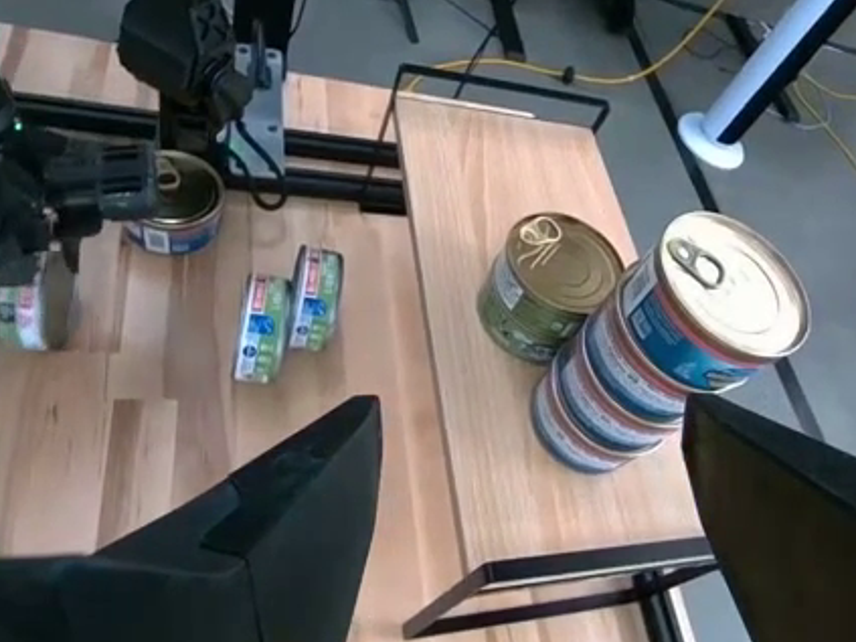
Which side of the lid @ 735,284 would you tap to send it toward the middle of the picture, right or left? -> Right.
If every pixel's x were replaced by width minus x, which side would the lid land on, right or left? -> Left.
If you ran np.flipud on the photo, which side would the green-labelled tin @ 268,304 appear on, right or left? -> Left.
